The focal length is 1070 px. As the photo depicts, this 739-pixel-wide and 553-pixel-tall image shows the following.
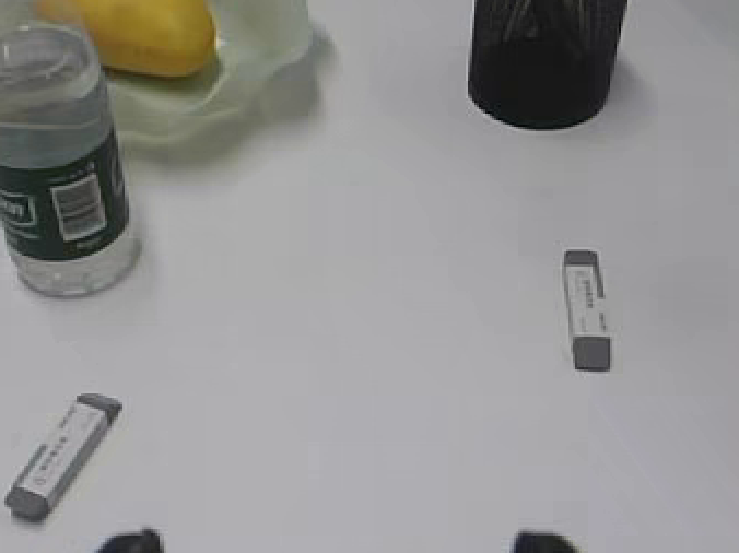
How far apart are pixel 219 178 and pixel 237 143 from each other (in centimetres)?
3.2

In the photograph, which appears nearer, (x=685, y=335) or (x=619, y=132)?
(x=685, y=335)

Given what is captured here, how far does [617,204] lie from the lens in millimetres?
553

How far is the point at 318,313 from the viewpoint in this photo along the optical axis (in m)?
0.494

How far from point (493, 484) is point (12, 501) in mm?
188

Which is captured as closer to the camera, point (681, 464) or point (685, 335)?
point (681, 464)

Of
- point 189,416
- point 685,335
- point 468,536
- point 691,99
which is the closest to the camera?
point 468,536

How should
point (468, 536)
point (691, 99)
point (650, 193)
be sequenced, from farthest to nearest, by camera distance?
1. point (691, 99)
2. point (650, 193)
3. point (468, 536)

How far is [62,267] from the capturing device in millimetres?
480

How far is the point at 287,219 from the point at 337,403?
122 mm

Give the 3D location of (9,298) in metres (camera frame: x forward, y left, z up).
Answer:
(0.497, 0.169, -0.010)

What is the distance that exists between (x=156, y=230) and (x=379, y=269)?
11.4cm

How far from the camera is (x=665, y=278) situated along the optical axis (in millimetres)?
515

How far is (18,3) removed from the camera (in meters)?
0.412

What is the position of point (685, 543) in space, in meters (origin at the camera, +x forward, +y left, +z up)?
(0.411, -0.119, -0.101)

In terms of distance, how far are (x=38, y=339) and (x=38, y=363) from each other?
0.015m

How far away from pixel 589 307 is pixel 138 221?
0.224 m

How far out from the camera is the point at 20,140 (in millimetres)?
436

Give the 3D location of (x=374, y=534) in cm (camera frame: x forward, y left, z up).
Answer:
(40.9, -0.2, -9.9)

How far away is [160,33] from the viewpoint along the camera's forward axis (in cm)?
58.7

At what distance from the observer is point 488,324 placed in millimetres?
491

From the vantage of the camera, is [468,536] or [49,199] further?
[49,199]

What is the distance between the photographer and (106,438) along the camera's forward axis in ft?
1.441
